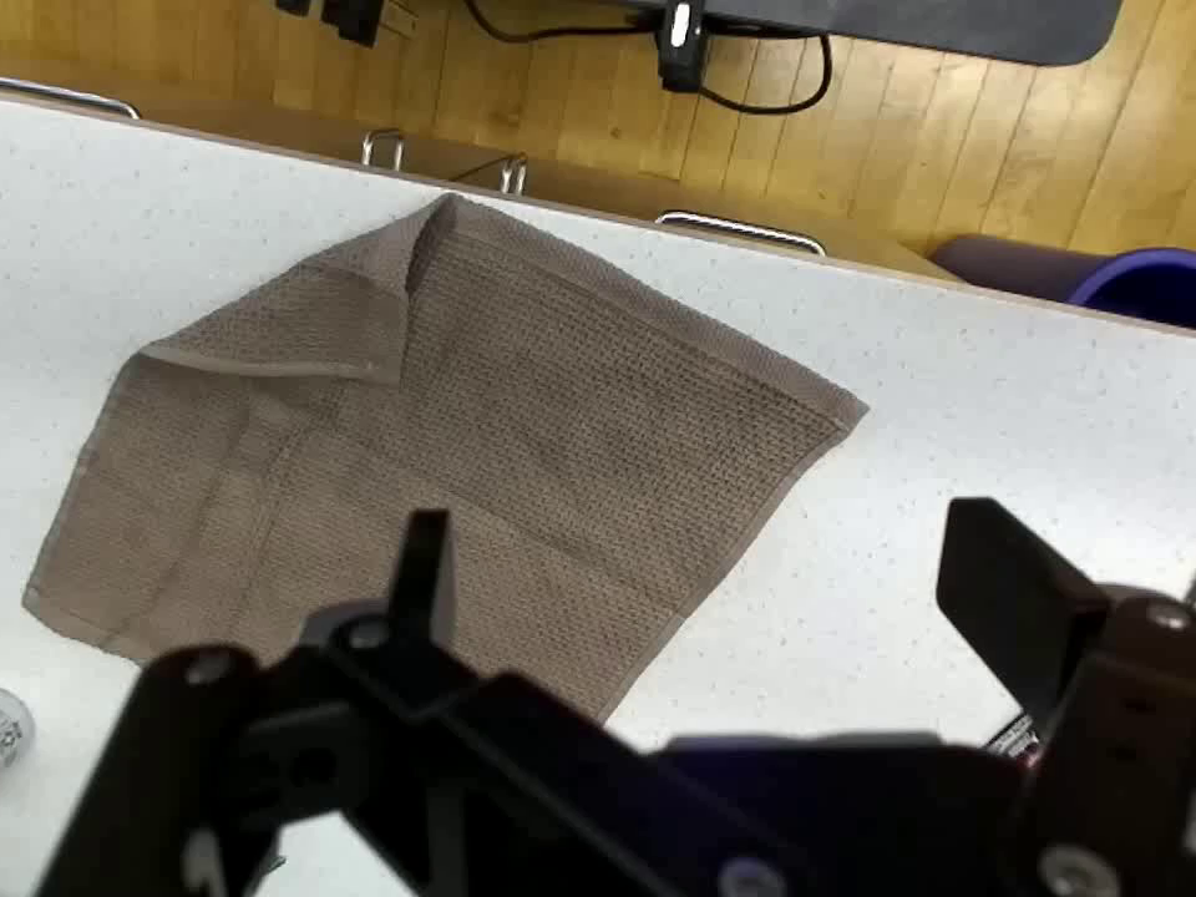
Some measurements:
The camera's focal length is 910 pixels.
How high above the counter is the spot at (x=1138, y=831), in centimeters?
39.2
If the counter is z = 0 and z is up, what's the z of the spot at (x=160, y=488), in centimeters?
0.0
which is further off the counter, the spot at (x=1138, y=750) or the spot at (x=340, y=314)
spot at (x=1138, y=750)
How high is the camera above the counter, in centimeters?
45.5
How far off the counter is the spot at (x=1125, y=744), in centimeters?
38.0
